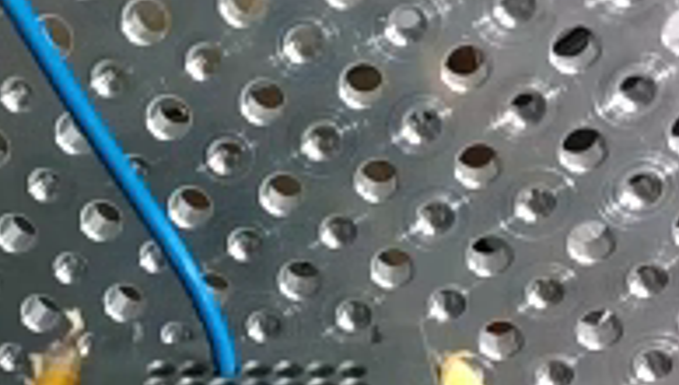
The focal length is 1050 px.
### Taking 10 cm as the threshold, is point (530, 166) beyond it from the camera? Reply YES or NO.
YES

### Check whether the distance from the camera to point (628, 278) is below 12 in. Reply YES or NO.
YES

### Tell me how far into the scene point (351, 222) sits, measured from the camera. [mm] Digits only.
223

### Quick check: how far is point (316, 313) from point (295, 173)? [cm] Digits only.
3.3

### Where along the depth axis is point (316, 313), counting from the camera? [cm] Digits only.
22.9

